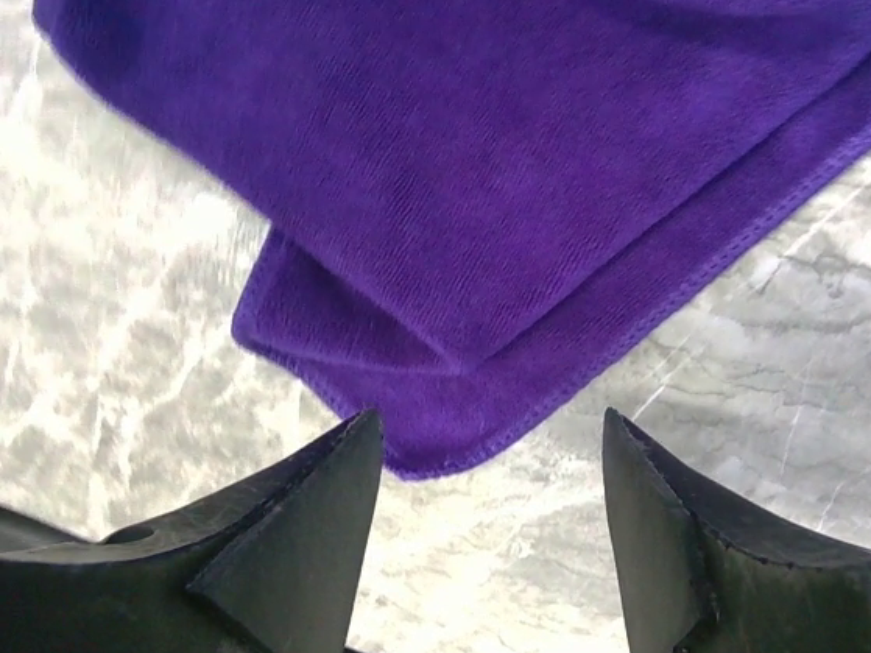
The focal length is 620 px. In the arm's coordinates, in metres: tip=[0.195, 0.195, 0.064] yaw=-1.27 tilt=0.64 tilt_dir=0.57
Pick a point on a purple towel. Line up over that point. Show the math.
Purple towel: at (500, 172)
Where the gripper would land: (525, 369)
Offset right in the picture ≈ -0.005 m
Offset up in the picture ≈ 0.061 m
Picture right, in the arm's axes = (cos(yaw), sin(yaw)) = (cos(-1.27), sin(-1.27)) = (0.296, -0.955)
Picture up, in the arm's axes = (-sin(yaw), cos(yaw)) = (0.955, 0.296)
Move = offset right * picture right + offset up * picture up = -0.005 * (0.296, -0.955) + 0.061 * (0.955, 0.296) = (0.057, 0.023) m
New position = tip + move = (0.195, 0.195) + (0.057, 0.023) = (0.252, 0.218) m
Distance to move = sqrt(0.057^2 + 0.023^2) = 0.061 m
Lined up before moving (within 0.02 m)? 0.061 >= 0.02, so no
